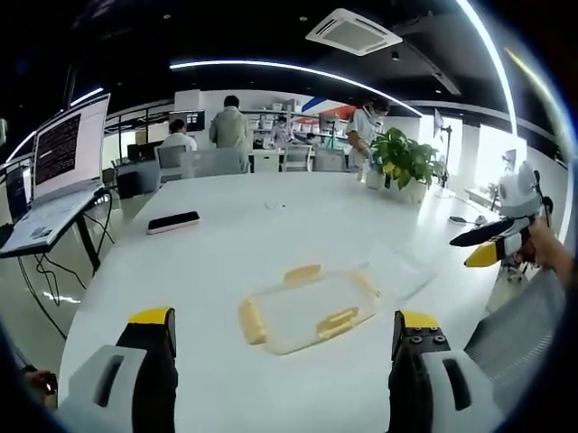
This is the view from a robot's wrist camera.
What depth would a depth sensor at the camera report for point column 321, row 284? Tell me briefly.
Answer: The camera is 28.9 cm from point column 321, row 284.
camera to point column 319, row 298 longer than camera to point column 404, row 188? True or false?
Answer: False
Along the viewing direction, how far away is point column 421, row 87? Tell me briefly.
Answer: It's roughly 315.8 cm from the lens.
